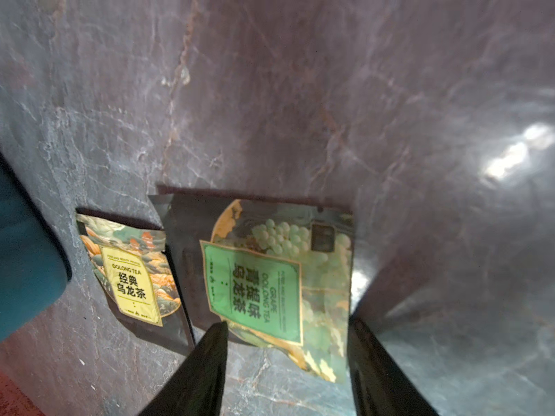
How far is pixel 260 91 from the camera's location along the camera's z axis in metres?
0.074

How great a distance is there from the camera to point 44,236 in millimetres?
170

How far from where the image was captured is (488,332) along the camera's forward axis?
0.074 m

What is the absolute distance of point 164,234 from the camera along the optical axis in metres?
0.121

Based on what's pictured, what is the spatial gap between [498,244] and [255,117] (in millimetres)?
80

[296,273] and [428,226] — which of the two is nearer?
[428,226]

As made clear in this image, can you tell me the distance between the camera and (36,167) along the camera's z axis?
151 millimetres

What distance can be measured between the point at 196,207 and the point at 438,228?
0.298ft

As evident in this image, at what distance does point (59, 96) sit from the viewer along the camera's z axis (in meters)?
0.116

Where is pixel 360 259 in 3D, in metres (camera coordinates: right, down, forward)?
(0.029, 0.017, 0.082)

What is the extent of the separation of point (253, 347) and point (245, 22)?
137 mm

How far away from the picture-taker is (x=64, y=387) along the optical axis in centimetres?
36.6

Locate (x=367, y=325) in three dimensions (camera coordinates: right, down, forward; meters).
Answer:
(0.035, 0.043, 0.092)

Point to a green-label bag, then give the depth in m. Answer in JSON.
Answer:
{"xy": [261, 281], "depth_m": 0.101}

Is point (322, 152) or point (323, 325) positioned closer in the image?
point (322, 152)

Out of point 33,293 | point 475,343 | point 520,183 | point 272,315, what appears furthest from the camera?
point 33,293

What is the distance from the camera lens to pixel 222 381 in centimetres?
9.9

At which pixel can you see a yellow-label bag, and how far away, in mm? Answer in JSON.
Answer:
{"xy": [130, 278], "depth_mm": 146}

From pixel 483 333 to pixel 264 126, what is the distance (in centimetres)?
9.5
